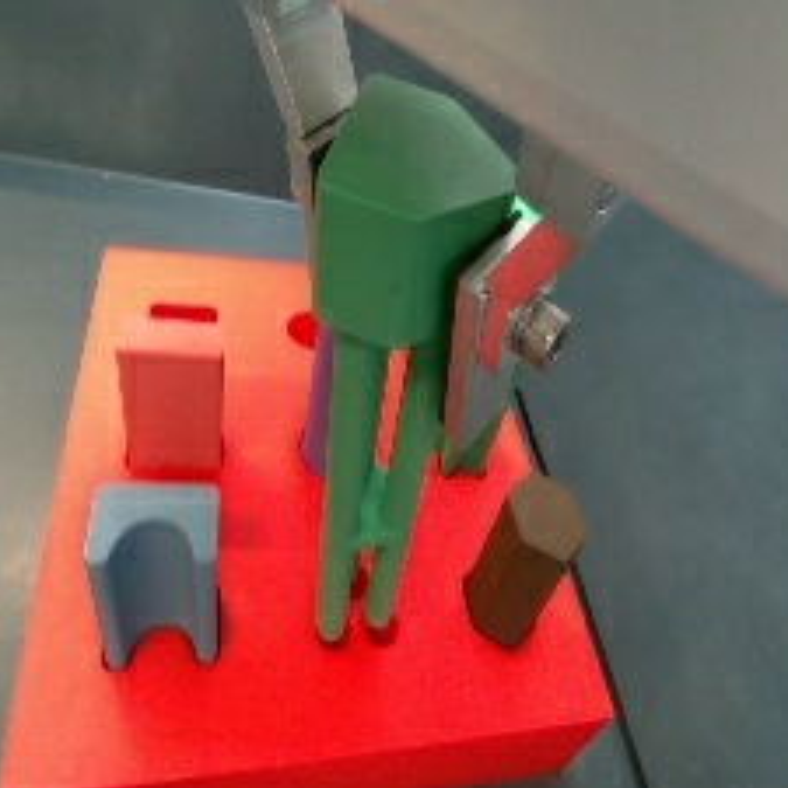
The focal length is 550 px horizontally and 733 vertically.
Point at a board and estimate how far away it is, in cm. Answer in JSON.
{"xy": [274, 719], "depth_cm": 19.8}
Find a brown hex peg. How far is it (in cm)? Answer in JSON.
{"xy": [527, 562], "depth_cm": 20.6}
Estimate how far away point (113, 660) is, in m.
0.191
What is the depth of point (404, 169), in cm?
12.5
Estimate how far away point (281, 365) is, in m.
0.295
